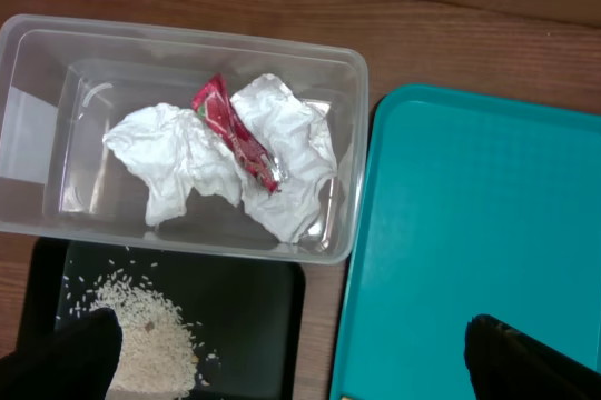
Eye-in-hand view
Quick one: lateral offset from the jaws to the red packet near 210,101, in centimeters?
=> 8.5 left
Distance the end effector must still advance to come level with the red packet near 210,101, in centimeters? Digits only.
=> 30.0
